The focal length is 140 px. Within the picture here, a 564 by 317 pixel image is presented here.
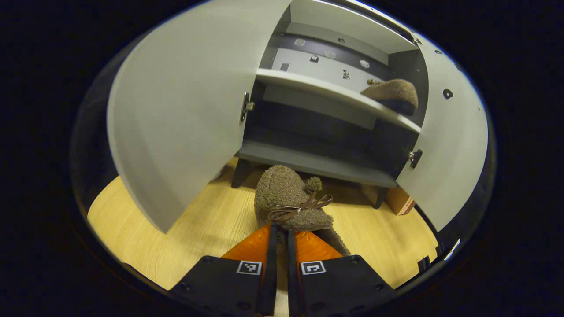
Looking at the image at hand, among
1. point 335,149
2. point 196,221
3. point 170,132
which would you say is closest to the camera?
point 170,132

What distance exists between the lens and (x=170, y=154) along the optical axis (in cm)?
10.8

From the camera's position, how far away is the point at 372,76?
0.42 metres

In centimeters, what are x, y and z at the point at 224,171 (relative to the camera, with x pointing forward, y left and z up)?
(42.4, 18.1, -3.8)

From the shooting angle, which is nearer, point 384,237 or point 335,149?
point 384,237

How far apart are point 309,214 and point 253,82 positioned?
0.29 m

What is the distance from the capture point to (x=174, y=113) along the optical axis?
94 millimetres

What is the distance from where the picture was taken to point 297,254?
7.7 cm

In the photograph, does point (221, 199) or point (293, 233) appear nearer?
point (293, 233)

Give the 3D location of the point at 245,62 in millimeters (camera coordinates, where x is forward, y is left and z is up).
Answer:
(173, 58, 184)

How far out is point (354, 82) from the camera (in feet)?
1.50

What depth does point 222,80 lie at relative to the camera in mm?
144

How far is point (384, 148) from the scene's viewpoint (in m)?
0.44

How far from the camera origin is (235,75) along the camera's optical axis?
166 millimetres

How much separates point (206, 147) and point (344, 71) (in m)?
0.61

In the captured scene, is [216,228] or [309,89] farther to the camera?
[309,89]

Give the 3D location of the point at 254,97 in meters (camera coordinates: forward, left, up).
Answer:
(0.325, 0.068, 0.187)

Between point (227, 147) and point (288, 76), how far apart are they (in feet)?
0.67

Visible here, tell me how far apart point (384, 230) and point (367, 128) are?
474mm

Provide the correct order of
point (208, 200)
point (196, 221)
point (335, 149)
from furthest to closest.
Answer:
point (335, 149) → point (208, 200) → point (196, 221)

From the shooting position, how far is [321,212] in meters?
0.14

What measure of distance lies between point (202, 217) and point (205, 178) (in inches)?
5.51

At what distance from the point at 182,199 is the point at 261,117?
0.48 m
